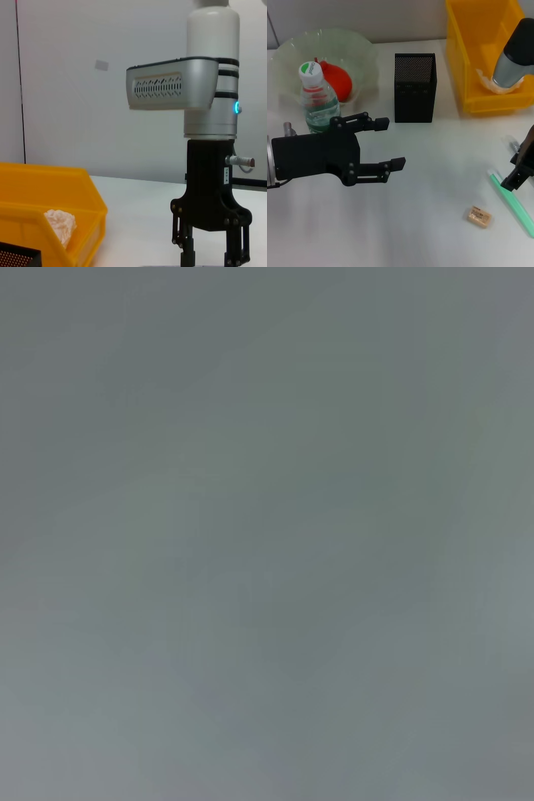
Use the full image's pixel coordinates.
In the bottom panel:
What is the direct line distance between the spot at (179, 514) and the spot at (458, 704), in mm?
67mm

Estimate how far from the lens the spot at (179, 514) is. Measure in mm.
247mm

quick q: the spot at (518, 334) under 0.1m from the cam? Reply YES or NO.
NO

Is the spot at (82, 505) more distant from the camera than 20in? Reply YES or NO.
NO

